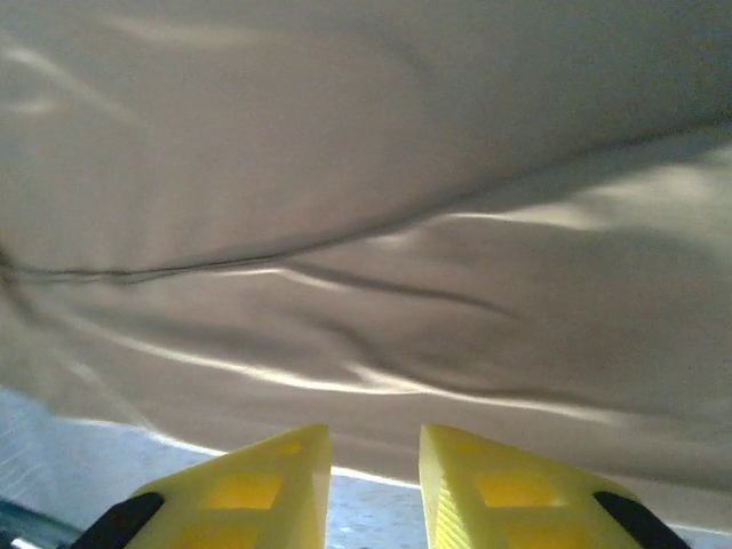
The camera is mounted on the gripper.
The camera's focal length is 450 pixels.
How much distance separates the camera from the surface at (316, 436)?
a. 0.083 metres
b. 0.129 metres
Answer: a
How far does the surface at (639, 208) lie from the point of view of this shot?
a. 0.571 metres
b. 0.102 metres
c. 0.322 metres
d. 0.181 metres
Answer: b
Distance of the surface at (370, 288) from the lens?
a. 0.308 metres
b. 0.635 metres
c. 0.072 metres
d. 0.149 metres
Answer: d
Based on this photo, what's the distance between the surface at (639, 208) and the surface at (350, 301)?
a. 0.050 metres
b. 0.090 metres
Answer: b
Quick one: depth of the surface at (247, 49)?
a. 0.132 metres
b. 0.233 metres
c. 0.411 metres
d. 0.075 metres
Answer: a
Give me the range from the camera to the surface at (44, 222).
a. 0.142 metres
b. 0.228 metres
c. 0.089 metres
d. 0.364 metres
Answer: b
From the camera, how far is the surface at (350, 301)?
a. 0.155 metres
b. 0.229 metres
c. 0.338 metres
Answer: a
